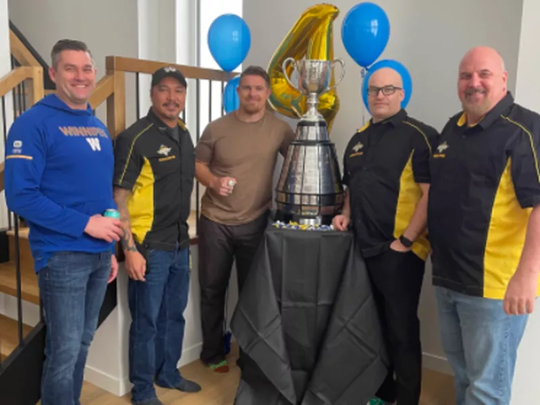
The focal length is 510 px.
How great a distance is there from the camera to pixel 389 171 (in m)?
1.87

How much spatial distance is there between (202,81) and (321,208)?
238cm

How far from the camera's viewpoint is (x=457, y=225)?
5.14 ft

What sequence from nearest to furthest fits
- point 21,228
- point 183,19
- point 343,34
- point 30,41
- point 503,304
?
point 503,304, point 343,34, point 21,228, point 183,19, point 30,41

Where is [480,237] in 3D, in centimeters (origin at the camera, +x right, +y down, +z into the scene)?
(63, 11, 152)

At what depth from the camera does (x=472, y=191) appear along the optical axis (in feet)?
5.01

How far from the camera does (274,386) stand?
2027mm

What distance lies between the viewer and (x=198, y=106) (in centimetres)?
262

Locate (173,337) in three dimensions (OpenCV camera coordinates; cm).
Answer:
(-43, 60, 224)

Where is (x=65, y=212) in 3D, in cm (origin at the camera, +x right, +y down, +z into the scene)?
(-63, 3, 155)

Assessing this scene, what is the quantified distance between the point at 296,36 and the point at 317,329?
128 cm

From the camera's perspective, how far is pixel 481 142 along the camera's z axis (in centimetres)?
152

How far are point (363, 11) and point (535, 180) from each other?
106 cm

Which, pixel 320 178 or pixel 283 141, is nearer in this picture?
pixel 320 178

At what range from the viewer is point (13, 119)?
271 cm

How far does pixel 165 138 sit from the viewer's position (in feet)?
6.56

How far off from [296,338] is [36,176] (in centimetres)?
110

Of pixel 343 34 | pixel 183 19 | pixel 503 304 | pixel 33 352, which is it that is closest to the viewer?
pixel 503 304

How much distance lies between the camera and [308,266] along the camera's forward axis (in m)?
1.93

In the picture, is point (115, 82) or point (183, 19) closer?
point (115, 82)

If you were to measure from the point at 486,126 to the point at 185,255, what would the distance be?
129cm

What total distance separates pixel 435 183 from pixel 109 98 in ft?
4.33

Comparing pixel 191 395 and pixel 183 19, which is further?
pixel 183 19
